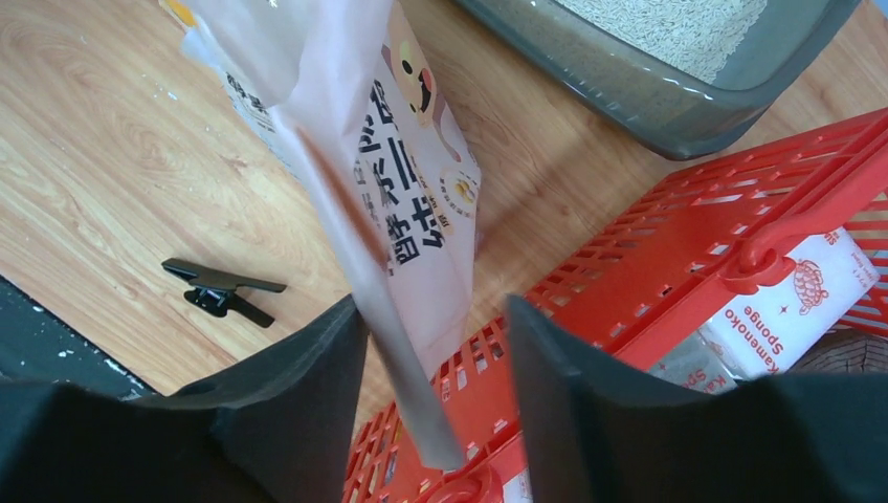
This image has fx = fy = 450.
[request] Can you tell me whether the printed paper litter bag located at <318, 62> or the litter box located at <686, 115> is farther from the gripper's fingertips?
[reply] The litter box
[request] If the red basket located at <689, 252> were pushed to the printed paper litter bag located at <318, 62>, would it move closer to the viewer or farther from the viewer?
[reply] Closer
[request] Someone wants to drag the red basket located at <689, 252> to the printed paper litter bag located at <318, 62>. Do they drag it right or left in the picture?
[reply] Left
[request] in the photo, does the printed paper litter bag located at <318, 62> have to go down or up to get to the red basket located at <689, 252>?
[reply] Down
